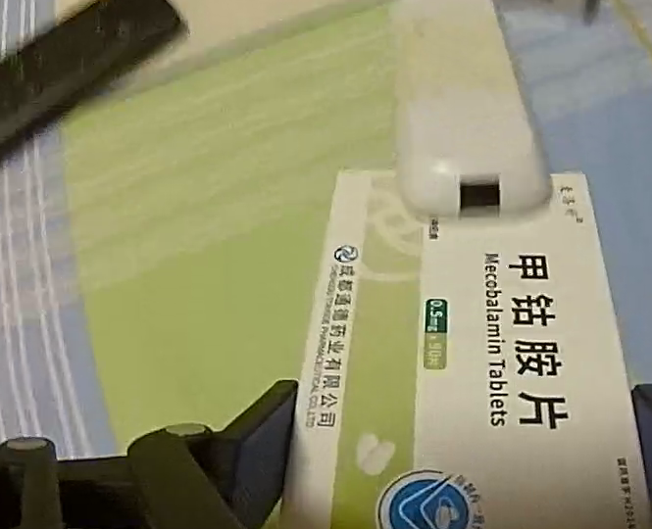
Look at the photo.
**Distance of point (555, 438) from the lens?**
roughly 13.1 cm

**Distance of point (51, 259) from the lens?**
roughly 24.0 cm

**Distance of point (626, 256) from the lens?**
roughly 20.6 cm

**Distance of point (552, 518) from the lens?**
roughly 12.2 cm

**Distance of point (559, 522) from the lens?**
roughly 12.1 cm

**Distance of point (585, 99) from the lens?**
roughly 23.1 cm

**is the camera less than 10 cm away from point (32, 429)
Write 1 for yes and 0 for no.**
0

